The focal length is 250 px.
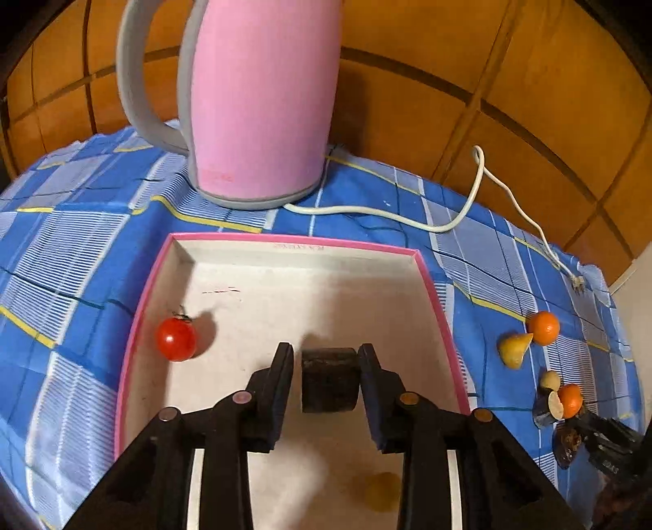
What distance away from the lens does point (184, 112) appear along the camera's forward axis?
0.470ft

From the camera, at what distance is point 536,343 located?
201 millimetres

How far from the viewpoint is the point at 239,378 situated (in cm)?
13.3

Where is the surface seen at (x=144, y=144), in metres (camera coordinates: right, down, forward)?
(-0.288, -0.224, 0.277)

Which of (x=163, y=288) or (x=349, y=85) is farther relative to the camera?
(x=349, y=85)

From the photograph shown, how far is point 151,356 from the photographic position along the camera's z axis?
116 millimetres

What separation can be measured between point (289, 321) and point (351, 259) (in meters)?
0.063

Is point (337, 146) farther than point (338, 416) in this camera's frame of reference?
Yes

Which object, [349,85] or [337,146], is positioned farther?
[337,146]

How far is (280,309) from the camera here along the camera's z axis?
6.50 inches

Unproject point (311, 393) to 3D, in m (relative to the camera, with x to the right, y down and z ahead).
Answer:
(-0.006, 0.048, 0.104)

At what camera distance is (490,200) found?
347 millimetres

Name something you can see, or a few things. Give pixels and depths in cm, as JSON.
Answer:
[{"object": "cherry tomato", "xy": [176, 339], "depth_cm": 11.8}, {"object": "pink kettle", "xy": [261, 102], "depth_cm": 14.2}, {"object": "pink-rimmed white tray", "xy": [294, 239], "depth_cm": 16.8}, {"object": "small yellowish fruit", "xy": [381, 491], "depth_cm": 9.2}]

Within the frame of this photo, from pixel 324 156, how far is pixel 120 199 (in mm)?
231

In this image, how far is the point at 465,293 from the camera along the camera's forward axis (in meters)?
0.215

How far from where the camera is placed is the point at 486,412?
0.061m

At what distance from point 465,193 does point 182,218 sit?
0.414 m

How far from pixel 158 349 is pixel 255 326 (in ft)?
0.213
